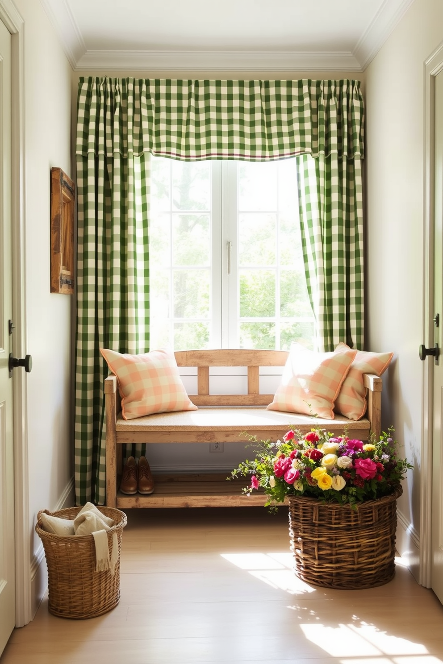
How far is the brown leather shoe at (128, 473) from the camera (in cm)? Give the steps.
Edges: (130, 456), (130, 495)
Physical size across the line of sight ~ 21.1 cm
Size in pixels = 495 - 456 = 39 px
Focal length ~ 600 px
Distance from the camera = focal length * physical size / size in pixels = 600 * 21.1 / 39 = 324.6 cm
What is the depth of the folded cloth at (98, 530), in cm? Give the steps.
Edges: (80, 510), (114, 568)
Physical size across the line of sight ~ 26.1 cm
Size in pixels = sqrt((114 - 80)**2 + (568 - 510)**2) = 67 px
Distance from the camera = focal length * physical size / size in pixels = 600 * 26.1 / 67 = 233.7 cm
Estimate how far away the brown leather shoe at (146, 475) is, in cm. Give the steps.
Edges: (144, 456), (144, 495)
Physical size across the line of sight ~ 20.7 cm
Size in pixels = 495 - 456 = 39 px
Distance from the camera = focal length * physical size / size in pixels = 600 * 20.7 / 39 = 318.5 cm
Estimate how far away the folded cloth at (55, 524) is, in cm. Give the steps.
Edges: (40, 521), (74, 530)
Physical size across the line of sight ~ 13.5 cm
Size in pixels = sqrt((74 - 40)**2 + (530 - 521)**2) = 35 px
Distance from the camera = focal length * physical size / size in pixels = 600 * 13.5 / 35 = 231.4 cm
